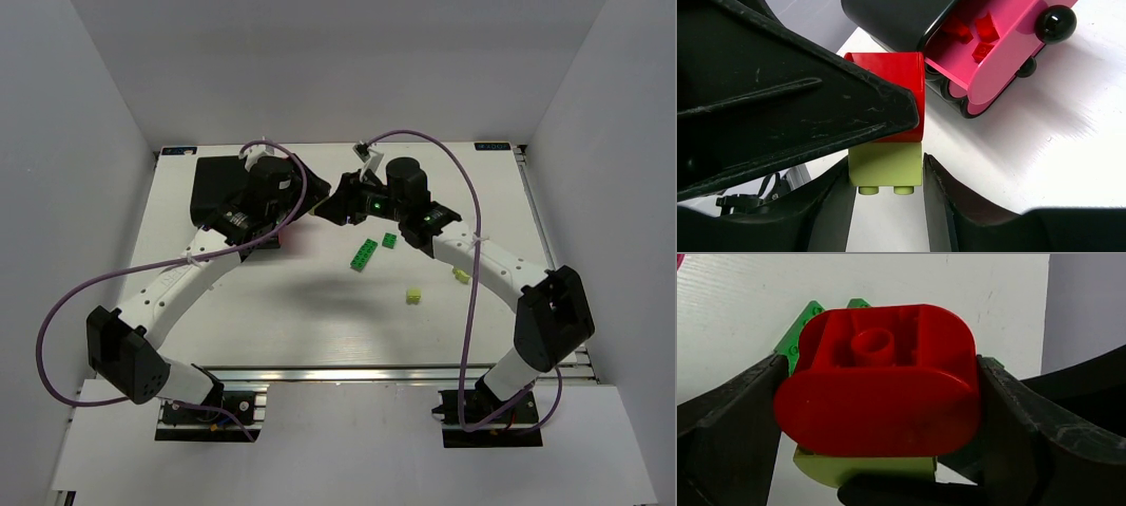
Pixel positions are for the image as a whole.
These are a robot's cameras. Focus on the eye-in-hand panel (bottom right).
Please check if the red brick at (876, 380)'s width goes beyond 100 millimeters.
No.
